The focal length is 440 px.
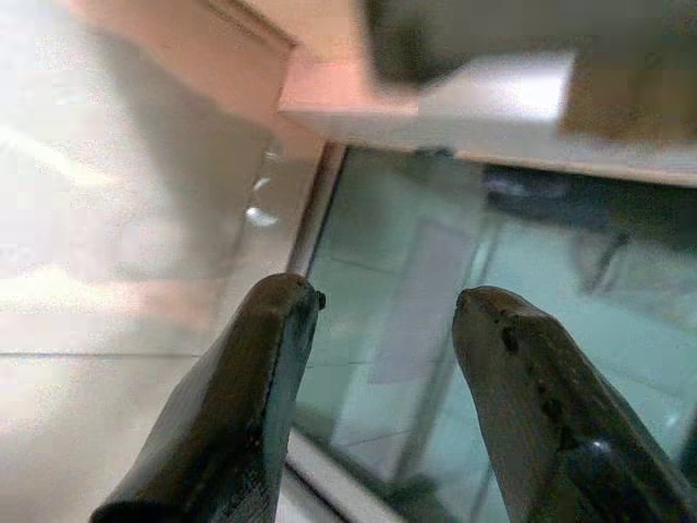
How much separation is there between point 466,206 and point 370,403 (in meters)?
0.415

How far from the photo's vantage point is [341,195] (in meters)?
0.946

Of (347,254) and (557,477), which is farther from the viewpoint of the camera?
(347,254)

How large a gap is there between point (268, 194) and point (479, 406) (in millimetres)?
746

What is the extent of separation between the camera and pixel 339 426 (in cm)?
86.4

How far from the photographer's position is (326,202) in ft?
2.956

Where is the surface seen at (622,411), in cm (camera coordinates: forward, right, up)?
(6.1, 3.8, -2.1)

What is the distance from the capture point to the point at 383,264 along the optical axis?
88.5cm

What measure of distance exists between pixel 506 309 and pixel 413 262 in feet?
2.562

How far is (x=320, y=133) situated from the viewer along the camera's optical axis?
2.769ft

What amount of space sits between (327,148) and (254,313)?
841mm

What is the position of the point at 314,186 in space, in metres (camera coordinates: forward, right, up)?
(0.882, -0.063, 0.143)

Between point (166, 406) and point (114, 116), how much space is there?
638 millimetres

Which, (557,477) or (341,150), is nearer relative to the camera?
(557,477)

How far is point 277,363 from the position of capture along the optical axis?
0.221 feet

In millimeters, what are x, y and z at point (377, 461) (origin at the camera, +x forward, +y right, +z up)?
(803, 57, -369)

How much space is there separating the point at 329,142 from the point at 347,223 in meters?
0.172

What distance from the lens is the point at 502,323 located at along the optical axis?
0.077 m

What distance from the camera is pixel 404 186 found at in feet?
2.882

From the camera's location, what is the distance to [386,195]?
0.899 metres

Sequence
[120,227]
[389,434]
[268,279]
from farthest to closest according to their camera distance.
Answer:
[389,434], [120,227], [268,279]

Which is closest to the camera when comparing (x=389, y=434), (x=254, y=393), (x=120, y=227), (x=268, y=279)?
(x=254, y=393)

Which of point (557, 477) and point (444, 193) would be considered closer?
point (557, 477)
